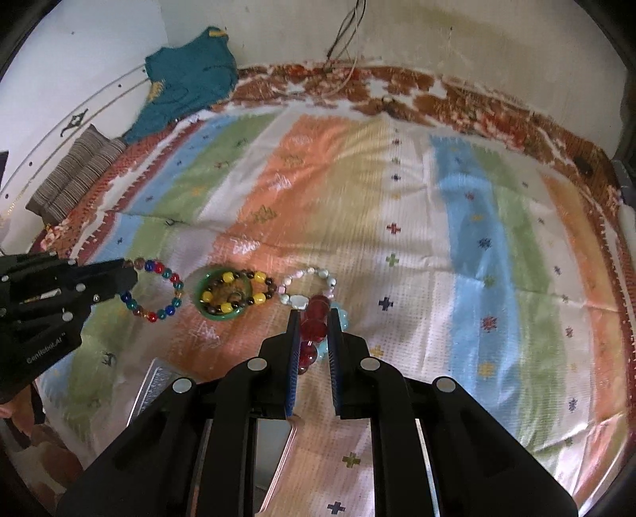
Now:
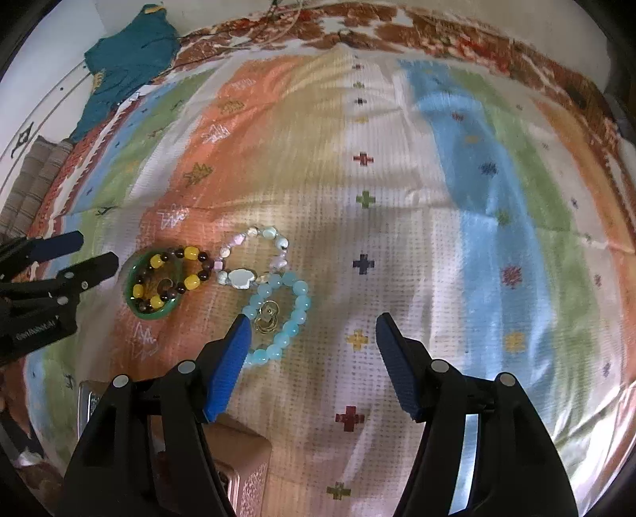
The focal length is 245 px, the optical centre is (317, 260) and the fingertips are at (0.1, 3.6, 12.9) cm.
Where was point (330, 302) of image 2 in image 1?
[360, 325]
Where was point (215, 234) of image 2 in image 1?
[280, 267]
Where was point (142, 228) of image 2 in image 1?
[216, 248]
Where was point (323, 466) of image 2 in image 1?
[342, 440]
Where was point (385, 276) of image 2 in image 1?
[399, 313]
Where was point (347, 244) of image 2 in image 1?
[376, 289]
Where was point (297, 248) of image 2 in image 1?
[341, 287]
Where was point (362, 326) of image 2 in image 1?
[381, 343]
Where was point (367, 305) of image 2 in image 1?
[386, 331]
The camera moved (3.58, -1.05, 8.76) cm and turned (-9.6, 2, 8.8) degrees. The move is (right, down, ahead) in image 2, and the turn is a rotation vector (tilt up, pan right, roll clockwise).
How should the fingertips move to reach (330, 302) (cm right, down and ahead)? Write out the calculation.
Match in image 1: (360, 325)
Lens distortion: too large to triangulate
Depth by eye ≈ 17.9 cm
Right of the camera = (x − centre x) × depth ÷ focal length = (330 − 317) × 17.9 ÷ 245 = 0.9 cm
Down from the camera = (y − centre y) × depth ÷ focal length = (302 − 260) × 17.9 ÷ 245 = 3.1 cm
From the fingertips = (right, down, depth) − fingertips = (0.9, 3.1, 17.9) − (0.1, 3.6, 12.9) = (0.8, -0.5, 5.0) cm
Between the fingers? no
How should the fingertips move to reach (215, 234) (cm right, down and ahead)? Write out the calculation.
Match in image 1: (280, 267)
Lens distortion: too large to triangulate
Depth by eye ≈ 21.1 cm
Right of the camera ≈ -9.5 cm
Down from the camera ≈ -2.4 cm
From the fingertips = (right, down, depth) − fingertips = (-9.5, -2.4, 21.1) − (0.1, 3.6, 12.9) = (-9.6, -6.0, 8.2) cm
Between the fingers? no
